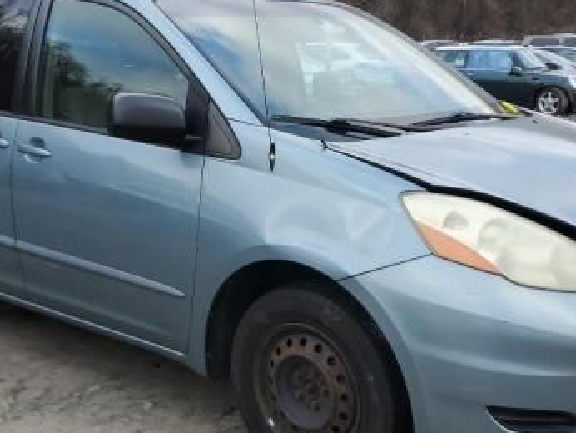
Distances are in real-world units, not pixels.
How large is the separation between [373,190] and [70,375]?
1984mm

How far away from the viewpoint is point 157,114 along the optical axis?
128 inches

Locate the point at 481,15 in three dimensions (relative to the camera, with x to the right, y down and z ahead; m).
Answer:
(13.71, -14.19, 63.39)

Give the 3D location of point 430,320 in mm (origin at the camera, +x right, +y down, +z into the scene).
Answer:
(437, 320, 2734)

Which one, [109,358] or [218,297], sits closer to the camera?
[218,297]

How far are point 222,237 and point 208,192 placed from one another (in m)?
0.19

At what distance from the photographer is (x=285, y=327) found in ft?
10.2

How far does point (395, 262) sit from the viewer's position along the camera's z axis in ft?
9.26

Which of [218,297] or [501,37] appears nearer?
[218,297]

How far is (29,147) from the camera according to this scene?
3.90 metres

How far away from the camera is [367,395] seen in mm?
2903

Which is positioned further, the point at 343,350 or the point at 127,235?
the point at 127,235

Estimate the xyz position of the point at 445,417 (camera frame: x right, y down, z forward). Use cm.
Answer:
(49, 63, 278)

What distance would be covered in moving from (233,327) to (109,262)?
616mm

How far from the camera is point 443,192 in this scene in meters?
2.91

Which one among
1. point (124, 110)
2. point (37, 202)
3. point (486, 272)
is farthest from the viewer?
point (37, 202)

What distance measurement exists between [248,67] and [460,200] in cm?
110

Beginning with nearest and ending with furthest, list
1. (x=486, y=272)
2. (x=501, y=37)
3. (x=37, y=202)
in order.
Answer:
(x=486, y=272), (x=37, y=202), (x=501, y=37)

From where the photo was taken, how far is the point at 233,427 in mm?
3670

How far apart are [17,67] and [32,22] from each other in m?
0.22

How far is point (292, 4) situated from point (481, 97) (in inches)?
39.4

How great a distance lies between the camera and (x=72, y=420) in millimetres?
3714

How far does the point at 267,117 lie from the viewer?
3310 millimetres
